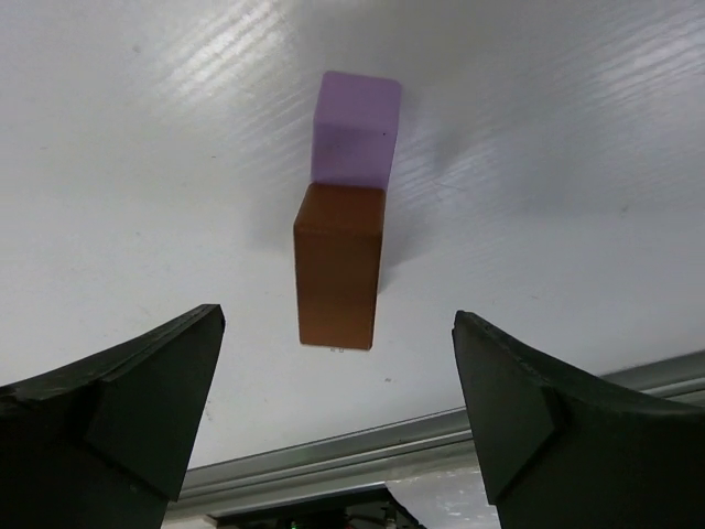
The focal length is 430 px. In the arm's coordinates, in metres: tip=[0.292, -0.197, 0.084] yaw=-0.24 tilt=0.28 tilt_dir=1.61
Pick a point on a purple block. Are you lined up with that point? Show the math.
Purple block: pixel (356, 118)
Where the gripper would land: (338, 295)
Offset right in the image ≈ 0.004 m
Offset up in the image ≈ 0.056 m
Image right, in the arm's axes = (cos(yaw), sin(yaw)) = (cos(-0.24), sin(-0.24)) = (0.971, -0.238)
Image up, in the arm's axes = (-sin(yaw), cos(yaw)) = (0.238, 0.971)
Move = offset right × image right + offset up × image up = 0.004 × (0.971, -0.238) + 0.056 × (0.238, 0.971) = (0.017, 0.053) m
Target = tip + move = (0.292, -0.197) + (0.017, 0.053) = (0.309, -0.144) m
Length of the move = √(0.017² + 0.053²) = 0.056 m
Lined up (within 0.02 m)? 0.056 ≥ 0.02, so no
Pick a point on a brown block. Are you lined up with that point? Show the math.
Brown block: pixel (338, 225)
Where the gripper would land: (338, 295)
Offset right in the image ≈ 0.000 m
Offset up in the image ≈ 0.029 m
Image right, in the arm's axes = (cos(yaw), sin(yaw)) = (cos(-0.24), sin(-0.24)) = (0.971, -0.238)
Image up, in the arm's axes = (-sin(yaw), cos(yaw)) = (0.238, 0.971)
Move = offset right × image right + offset up × image up = 0.000 × (0.971, -0.238) + 0.029 × (0.238, 0.971) = (0.007, 0.028) m
Target = tip + move = (0.292, -0.197) + (0.007, 0.028) = (0.299, -0.169) m
Length of the move = √(0.007² + 0.028²) = 0.029 m
Lined up (within 0.02 m)? 0.029 ≥ 0.02, so no
